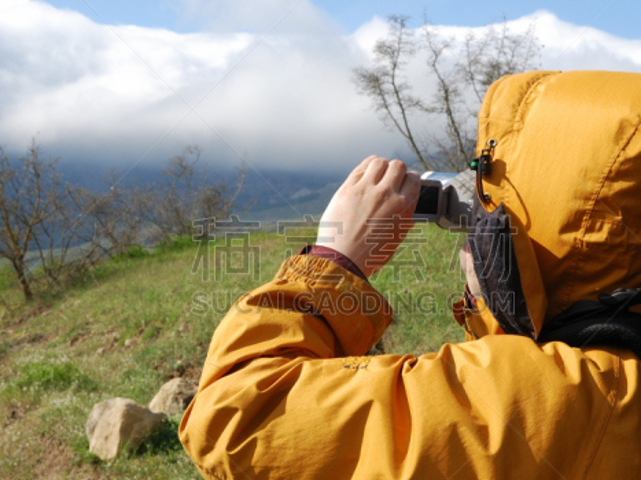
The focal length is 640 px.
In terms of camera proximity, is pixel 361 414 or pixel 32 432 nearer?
pixel 361 414

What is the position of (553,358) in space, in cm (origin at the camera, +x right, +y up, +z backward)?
(41, -21, -110)

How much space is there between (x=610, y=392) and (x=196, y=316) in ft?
32.4

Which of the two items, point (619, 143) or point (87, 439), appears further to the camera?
point (87, 439)

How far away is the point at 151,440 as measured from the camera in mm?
6444

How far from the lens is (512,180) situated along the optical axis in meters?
1.32

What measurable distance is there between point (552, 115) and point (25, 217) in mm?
19136

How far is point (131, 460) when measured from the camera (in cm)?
627

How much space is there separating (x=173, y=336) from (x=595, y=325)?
9373 mm

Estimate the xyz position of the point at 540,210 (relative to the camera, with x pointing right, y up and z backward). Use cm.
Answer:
(44, 6, -127)

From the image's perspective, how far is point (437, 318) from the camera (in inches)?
289

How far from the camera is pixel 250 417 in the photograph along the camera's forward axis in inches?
44.3

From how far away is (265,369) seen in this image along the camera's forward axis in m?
1.17

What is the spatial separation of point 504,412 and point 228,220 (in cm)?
1549

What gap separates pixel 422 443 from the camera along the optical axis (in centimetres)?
104

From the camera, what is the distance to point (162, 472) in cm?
594

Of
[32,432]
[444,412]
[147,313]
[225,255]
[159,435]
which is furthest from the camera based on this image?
[225,255]

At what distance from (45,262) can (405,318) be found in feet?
46.3

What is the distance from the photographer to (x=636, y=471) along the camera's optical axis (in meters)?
1.06

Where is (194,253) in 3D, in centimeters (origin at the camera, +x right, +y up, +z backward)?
(-368, -40, -1893)

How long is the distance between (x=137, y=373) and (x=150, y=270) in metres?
8.59

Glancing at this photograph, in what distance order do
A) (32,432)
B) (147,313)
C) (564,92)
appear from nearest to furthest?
(564,92) < (32,432) < (147,313)

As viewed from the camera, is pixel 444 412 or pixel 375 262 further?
pixel 375 262
